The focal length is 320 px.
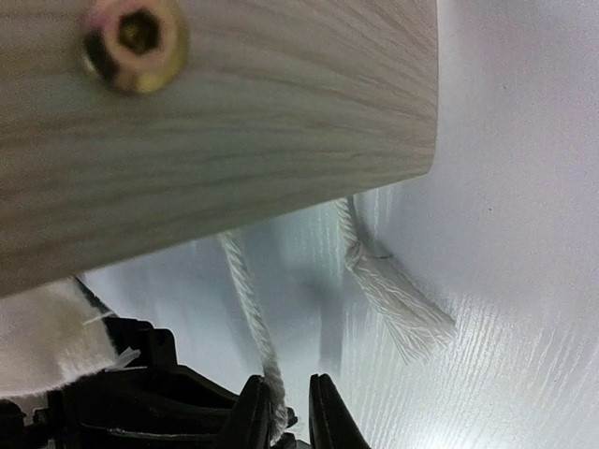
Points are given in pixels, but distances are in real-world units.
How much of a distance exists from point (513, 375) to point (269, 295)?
4.93 inches

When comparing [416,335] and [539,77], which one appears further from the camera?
[416,335]

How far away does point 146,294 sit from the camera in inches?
10.86

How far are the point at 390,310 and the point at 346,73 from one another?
9.7 centimetres

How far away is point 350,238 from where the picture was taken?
0.422ft

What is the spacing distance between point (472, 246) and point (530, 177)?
0.104 feet

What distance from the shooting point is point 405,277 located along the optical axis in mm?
120

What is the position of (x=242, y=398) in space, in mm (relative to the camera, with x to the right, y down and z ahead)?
(-13, 47, 78)

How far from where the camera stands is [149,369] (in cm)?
12.9

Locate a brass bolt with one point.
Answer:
[137, 38]

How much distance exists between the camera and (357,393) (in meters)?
0.149

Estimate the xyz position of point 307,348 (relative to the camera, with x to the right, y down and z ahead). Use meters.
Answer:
(0.008, 0.065, 0.162)

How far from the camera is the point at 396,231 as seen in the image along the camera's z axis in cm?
11.7

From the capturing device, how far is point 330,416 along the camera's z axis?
0.068m

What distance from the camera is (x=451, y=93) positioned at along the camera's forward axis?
0.302ft

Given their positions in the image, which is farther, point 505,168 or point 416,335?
point 416,335

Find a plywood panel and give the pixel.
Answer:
[244, 123]

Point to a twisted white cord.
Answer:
(245, 291)

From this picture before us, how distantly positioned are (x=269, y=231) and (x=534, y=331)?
0.126 m

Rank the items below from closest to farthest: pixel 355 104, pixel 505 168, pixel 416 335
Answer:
pixel 355 104, pixel 505 168, pixel 416 335
